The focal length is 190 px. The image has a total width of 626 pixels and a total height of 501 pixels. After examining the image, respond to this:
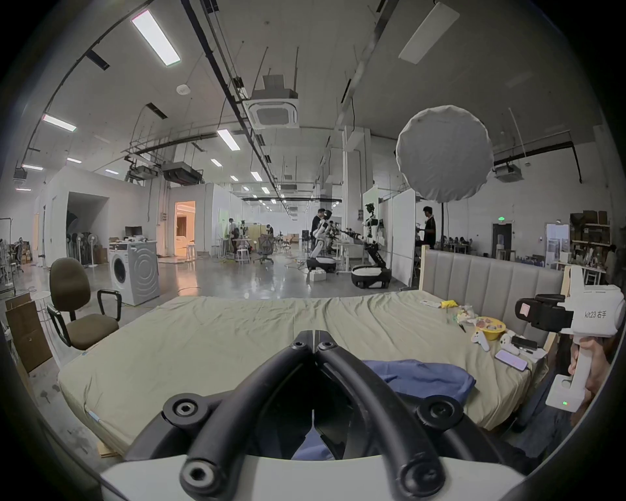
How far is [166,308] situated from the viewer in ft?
2.948

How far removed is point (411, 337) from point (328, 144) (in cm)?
768.8

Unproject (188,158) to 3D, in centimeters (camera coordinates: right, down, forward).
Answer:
(-497.2, -370.3, 574.3)

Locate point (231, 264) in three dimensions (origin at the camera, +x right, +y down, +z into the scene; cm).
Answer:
(-257.2, 40.5, 548.8)

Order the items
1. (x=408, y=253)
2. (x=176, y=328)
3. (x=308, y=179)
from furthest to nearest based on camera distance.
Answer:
(x=308, y=179), (x=408, y=253), (x=176, y=328)

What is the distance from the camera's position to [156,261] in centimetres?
209.3

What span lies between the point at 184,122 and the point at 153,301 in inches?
255.32

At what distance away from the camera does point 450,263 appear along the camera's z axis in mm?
1069

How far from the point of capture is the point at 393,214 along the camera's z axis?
369.9cm

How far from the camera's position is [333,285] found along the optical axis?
3.413 metres

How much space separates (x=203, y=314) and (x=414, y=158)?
1819 millimetres

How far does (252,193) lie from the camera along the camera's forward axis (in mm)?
7626

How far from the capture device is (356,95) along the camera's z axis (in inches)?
164.27

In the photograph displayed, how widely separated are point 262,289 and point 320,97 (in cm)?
568.5

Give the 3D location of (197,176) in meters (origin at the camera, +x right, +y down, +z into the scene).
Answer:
(-4.688, -3.012, 6.165)

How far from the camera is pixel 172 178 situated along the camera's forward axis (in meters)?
5.441

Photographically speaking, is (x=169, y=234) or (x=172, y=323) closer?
(x=172, y=323)

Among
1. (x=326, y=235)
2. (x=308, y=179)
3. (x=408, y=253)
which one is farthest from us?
(x=308, y=179)

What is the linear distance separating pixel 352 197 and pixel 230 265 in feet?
15.192

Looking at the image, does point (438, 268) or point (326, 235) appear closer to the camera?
point (438, 268)

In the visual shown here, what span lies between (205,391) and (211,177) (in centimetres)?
855.3

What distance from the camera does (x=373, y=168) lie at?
21.884 ft

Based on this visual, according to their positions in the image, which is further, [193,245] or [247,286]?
[193,245]
